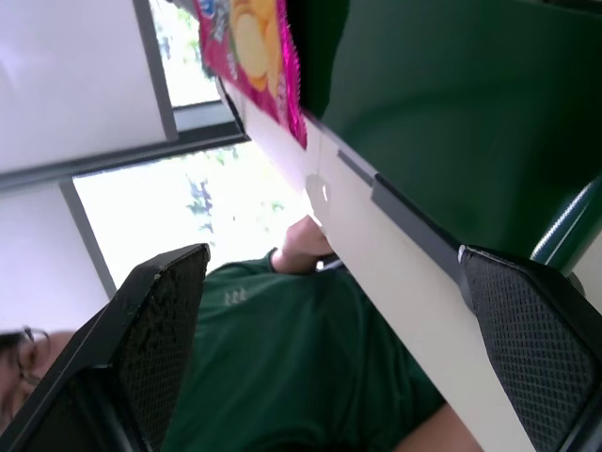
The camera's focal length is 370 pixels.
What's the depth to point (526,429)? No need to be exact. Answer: 3 inches
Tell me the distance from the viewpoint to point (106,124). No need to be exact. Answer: 33 inches
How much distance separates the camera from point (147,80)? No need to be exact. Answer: 32 inches
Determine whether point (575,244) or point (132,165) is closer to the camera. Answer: Point (575,244)
